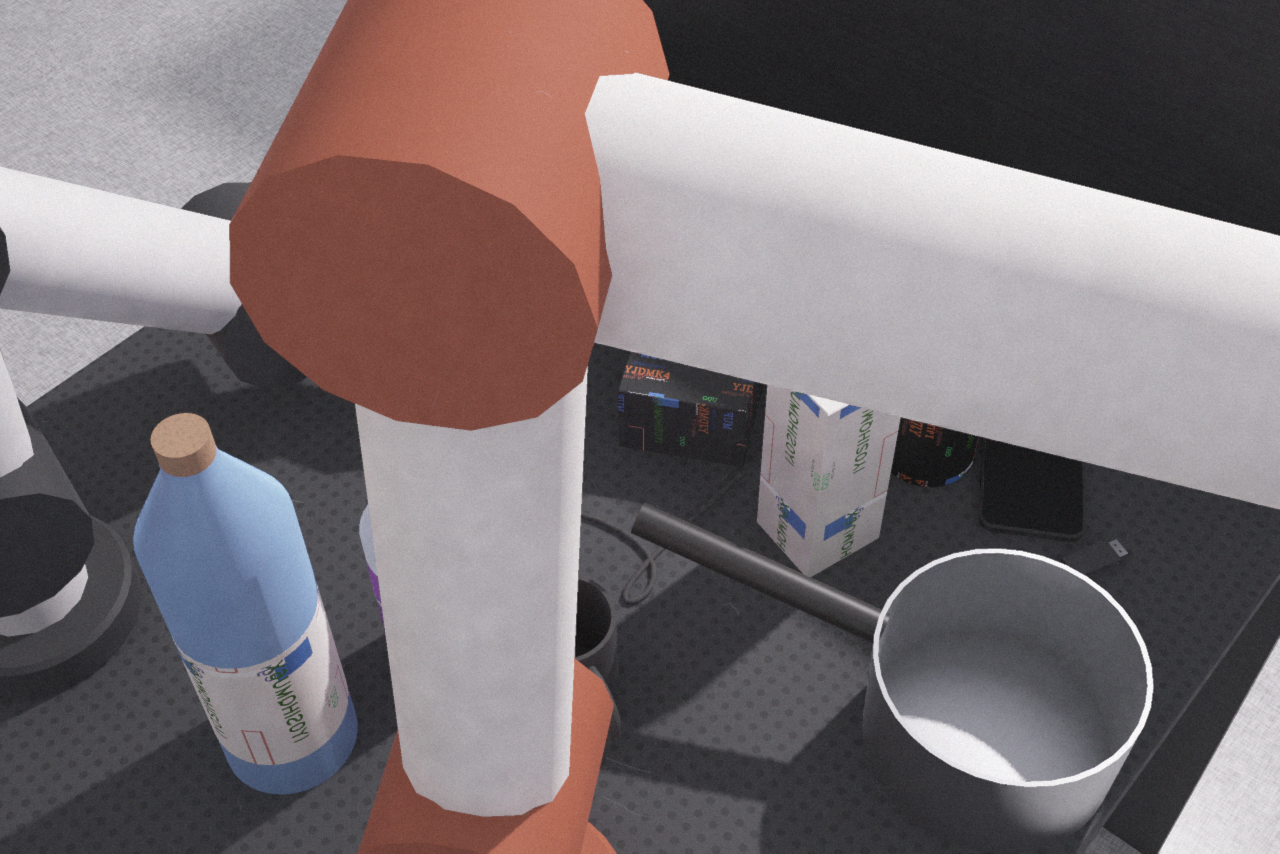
Any idea how far the box seen at <823, 476> is from the plug seen at <1095, 558>, in m?
Around 0.230 m, point to point.
Can you see whether the bottle seen at <244, 611> or the box seen at <823, 476> is farther from the camera?
The box, it's more distant.
Work out how far the bottle seen at <244, 611> is from the pot seen at <974, 684>. (Unit: m)
Best guess: 0.492 m.
which one is more distant point <1265, 297> or point <958, 529>
Point <958, 529> is the farther one.
Estimate how far from the lens the pot seen at <974, 684> is. (Unit: m)
I'd estimate 1.044 m.
Say which is nearer to the lens: point <726, 255> or point <330, 567>.
Point <726, 255> is closer.
Distance of the plug seen at <1095, 558> from the lens, in m?
1.103 m from the camera.
In terms of depth, which comes first from the camera: point <1164, 758> or point <589, 713>?
Should be point <589, 713>.
